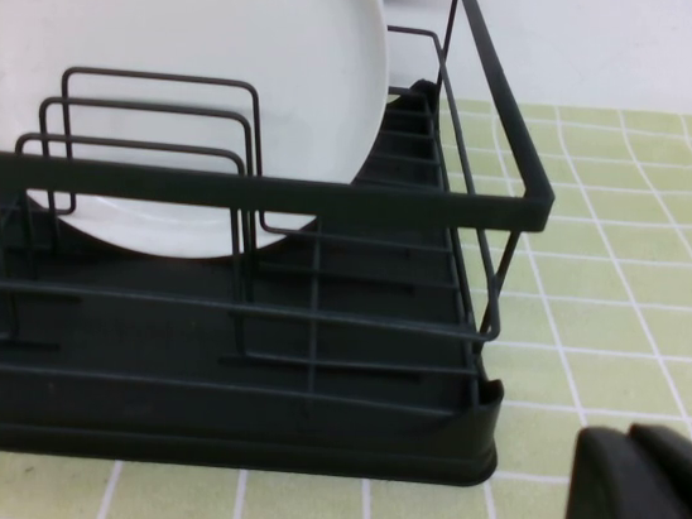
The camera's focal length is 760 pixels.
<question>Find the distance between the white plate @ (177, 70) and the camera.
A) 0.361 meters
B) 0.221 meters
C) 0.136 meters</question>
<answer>A</answer>
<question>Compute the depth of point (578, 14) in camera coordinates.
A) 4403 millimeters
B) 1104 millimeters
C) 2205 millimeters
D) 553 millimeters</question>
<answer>D</answer>
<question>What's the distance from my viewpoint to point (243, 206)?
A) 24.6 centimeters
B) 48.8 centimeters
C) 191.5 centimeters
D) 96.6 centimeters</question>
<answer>A</answer>
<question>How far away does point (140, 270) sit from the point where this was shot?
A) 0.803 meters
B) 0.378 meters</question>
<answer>B</answer>
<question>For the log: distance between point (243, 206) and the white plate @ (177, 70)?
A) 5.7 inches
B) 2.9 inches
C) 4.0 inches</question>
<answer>A</answer>
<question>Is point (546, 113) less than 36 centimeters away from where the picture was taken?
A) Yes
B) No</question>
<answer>B</answer>
